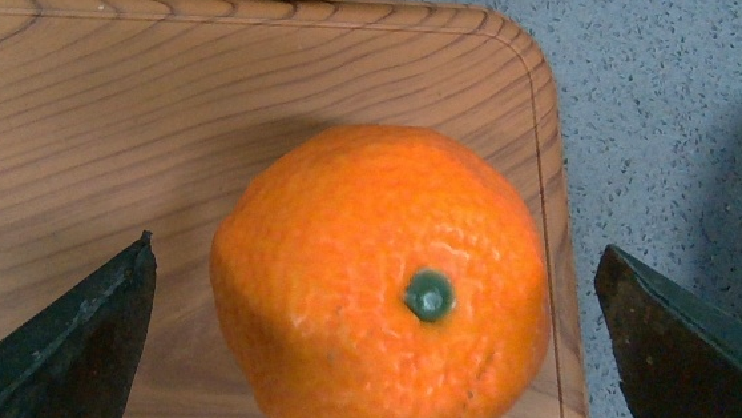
Aligning the claw with the wooden board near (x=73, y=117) in the gripper frame takes 8.2 centimeters left and 0.2 centimeters up.
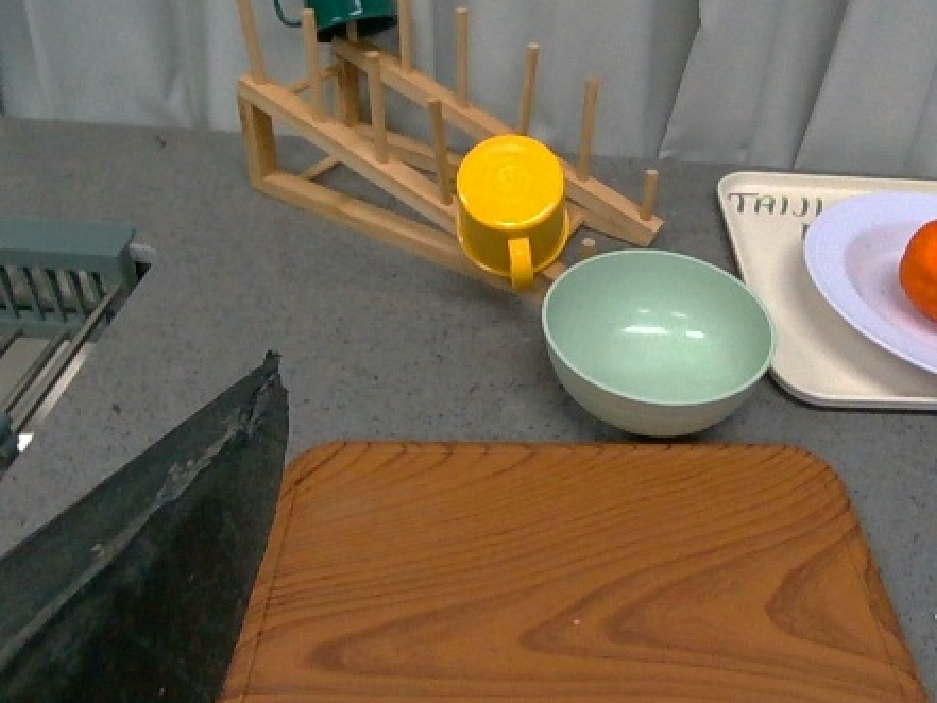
Aligning the claw with the wooden board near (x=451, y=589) in the gripper frame takes 5.9 centimeters left and 27.2 centimeters down.
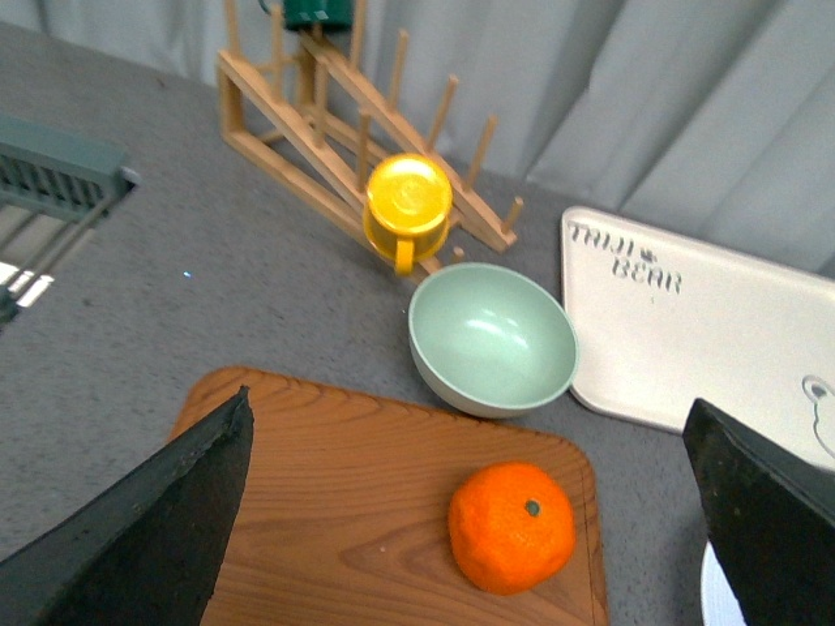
Aligning the claw with the orange in the gripper frame takes 4.3 centimeters right and 17.2 centimeters down.
